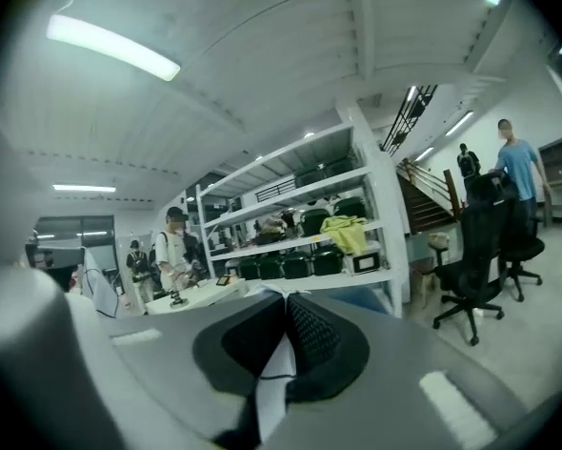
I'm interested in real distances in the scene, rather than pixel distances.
How much distance lies between point column 325, row 135 and point column 309, row 174, point to point?
Answer:
approximately 0.37 m
Determine the additional camera distance of point column 177, row 257 over point column 339, row 223.
Answer:
approximately 0.32 m
Need depth of point column 325, row 135 from the camera.
Answer:
approximately 1.06 m
Depth reading at point column 339, row 108?
Answer:
approximately 1.37 m
What's the depth of point column 416, row 218 in this frame?
Answer:
approximately 2.91 m
Please tell me the depth of point column 309, row 174 as seen from the camera.
Answer:
approximately 1.25 m
Report the depth value at point column 195, row 117.
Answer:
approximately 1.48 m
